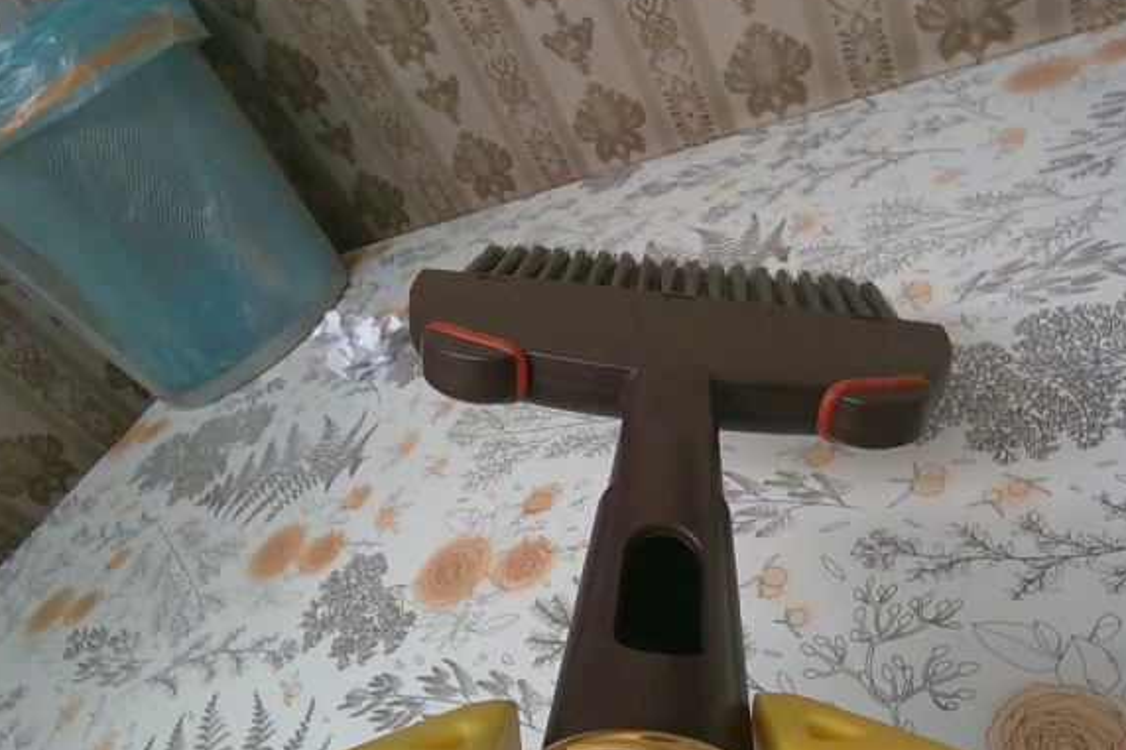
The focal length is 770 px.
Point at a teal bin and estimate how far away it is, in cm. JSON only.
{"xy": [144, 215], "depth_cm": 56.7}
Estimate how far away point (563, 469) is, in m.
0.39
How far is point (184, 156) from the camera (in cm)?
57.4
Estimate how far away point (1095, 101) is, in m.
0.41
